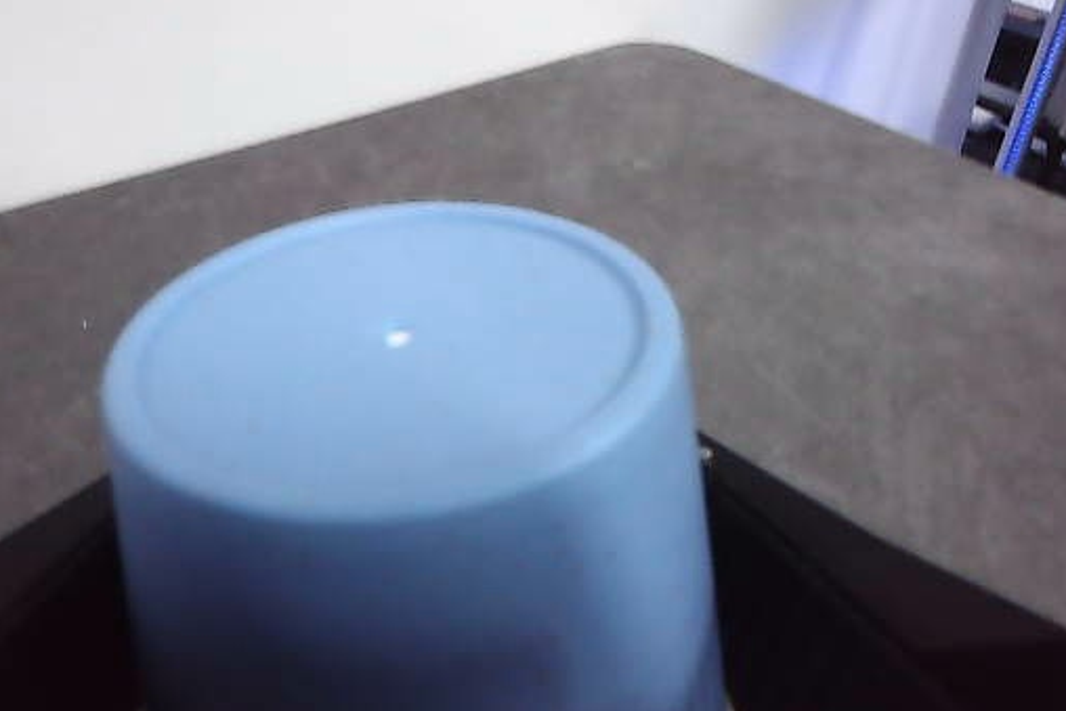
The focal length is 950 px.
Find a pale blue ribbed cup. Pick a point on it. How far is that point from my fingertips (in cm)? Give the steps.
Where the fingertips would meet: pixel (430, 460), depth ≈ 13.3 cm
Pale blue ribbed cup: pixel (403, 422), depth ≈ 8.3 cm
Ahead = object depth - fingertip depth = 8.3 - 13.3 = -5.0 cm
Right of the fingertips ≈ -0.2 cm
Down from the fingertips ≈ -1.3 cm
Straight-line distance = √(ahead² + right² + down²) = √((-5.0)² + (-0.2)² + (-1.3)²) = 5.2 cm
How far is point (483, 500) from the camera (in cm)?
7.7
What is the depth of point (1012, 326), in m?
0.500
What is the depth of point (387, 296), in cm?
9.6
